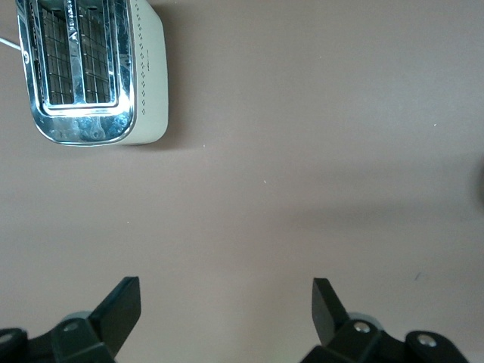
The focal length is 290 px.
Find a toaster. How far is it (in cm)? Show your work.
Location: (94, 53)
Edge pixels: (25, 74), (167, 68)
Size in the image = √((167 − 25)² + (74 − 68)²) = 142 px
True size ≈ 21.0 cm
Depth = focal length × true size ÷ size in the image = 290 × 21.0 ÷ 142 = 42.9 cm
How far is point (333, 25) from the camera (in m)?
0.54
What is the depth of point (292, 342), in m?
0.63
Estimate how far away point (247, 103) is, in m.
0.57
